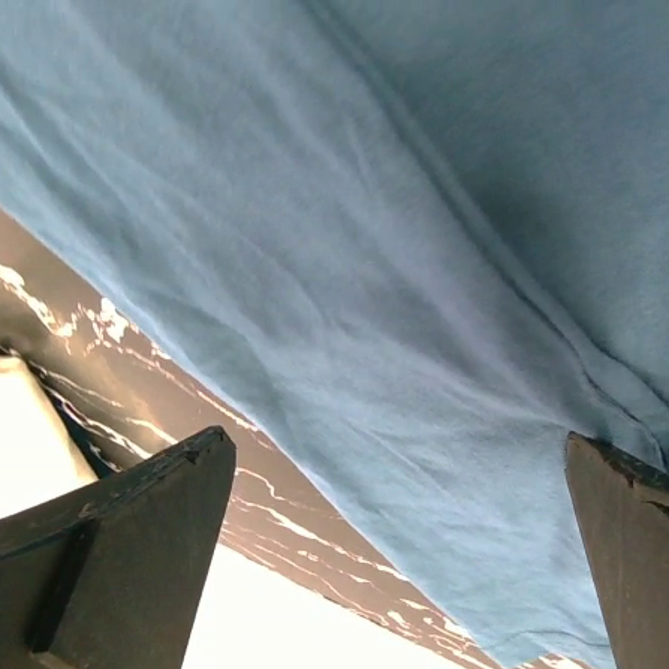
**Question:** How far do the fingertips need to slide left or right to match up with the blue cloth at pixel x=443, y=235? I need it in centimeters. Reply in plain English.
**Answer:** The off-center distance of the blue cloth at pixel x=443, y=235 from the gripper centerline is 0.9 cm to the right.

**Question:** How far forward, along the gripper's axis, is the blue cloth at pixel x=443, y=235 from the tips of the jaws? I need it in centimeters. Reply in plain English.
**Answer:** Counting only the direction the gripper points, the blue cloth at pixel x=443, y=235 is ahead of the jaw tips by 1.2 cm.

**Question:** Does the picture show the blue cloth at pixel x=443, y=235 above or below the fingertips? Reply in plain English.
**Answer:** The blue cloth at pixel x=443, y=235 appears above the fingertips in the picture.

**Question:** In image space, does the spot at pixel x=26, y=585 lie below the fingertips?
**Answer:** Yes.

